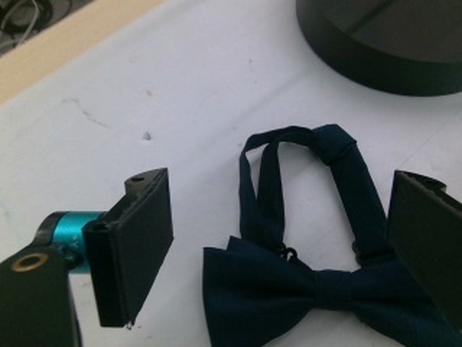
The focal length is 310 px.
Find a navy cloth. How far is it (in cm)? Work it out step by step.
Position in the image: (264, 288)
Opposite edges: (340, 127), (340, 310)
Size in pixels = 310 - 127 = 183 px
True size ≈ 9.0 cm
Depth = focal length · true size / size in pixels = 310 · 9.0 / 183 = 15.2 cm
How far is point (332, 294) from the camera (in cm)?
13.5
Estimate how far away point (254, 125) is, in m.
0.192
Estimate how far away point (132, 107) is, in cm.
20.5
